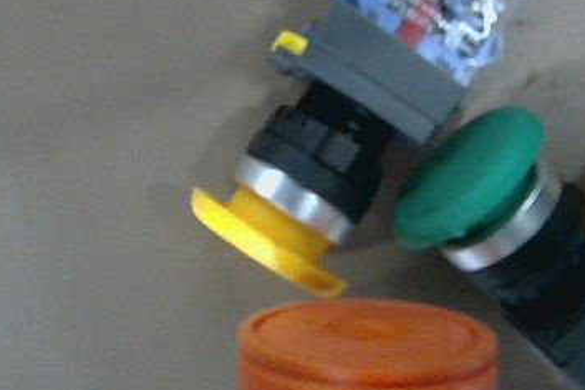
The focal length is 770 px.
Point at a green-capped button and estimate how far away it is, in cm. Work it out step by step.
Pixel: (469, 185)
Opposite edges: (409, 246), (538, 117)
Apparent size = √((538 − 409)² + (246 − 117)²) = 182 px
Physical size ≈ 3.7 cm
Distance from the camera = focal length × physical size / apparent size = 770 × 3.7 / 182 = 15.7 cm
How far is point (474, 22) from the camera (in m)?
0.16
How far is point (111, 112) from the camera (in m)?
0.18
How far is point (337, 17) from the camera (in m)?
0.15
